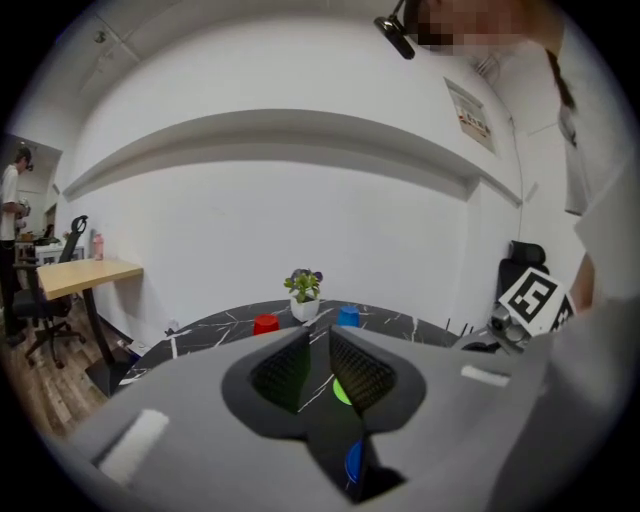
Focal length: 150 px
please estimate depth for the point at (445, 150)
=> about 51.8 cm
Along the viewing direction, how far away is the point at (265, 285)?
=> about 65.2 cm
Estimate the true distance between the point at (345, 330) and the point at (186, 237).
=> about 87.5 cm
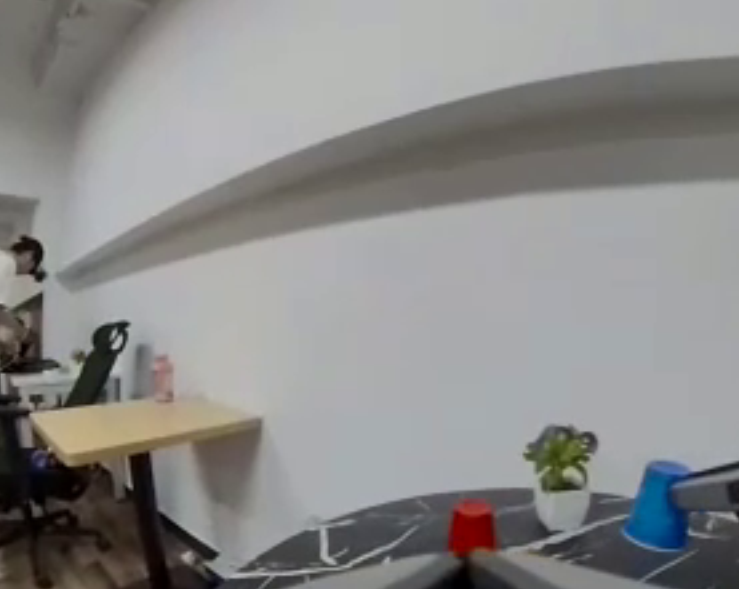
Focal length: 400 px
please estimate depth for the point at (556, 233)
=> about 76.7 cm
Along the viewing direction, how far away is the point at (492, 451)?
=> about 79.8 cm
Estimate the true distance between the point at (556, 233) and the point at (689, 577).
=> about 65.6 cm
